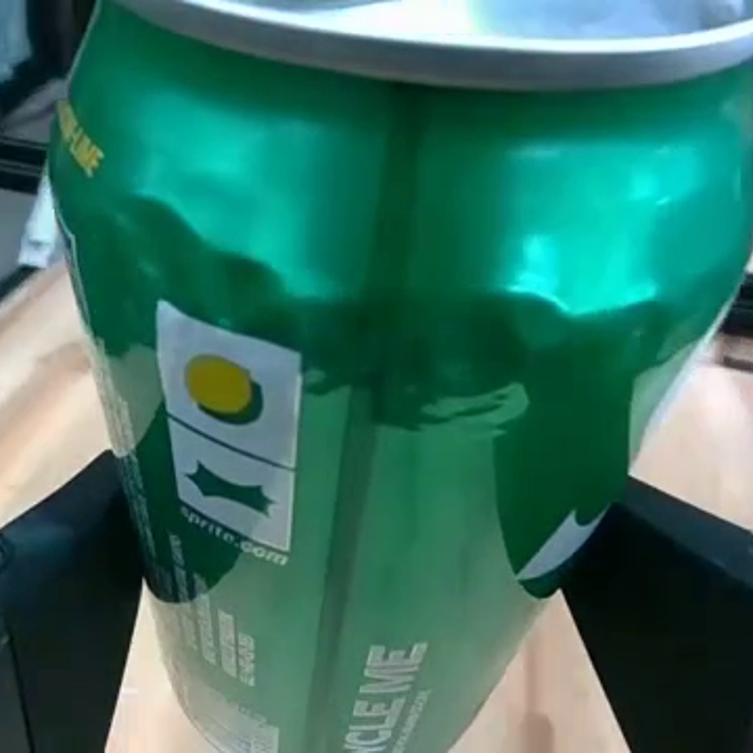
How far are the fingers' ends from the green can at (404, 208)? Report lengths in centimetres. -> 6.6
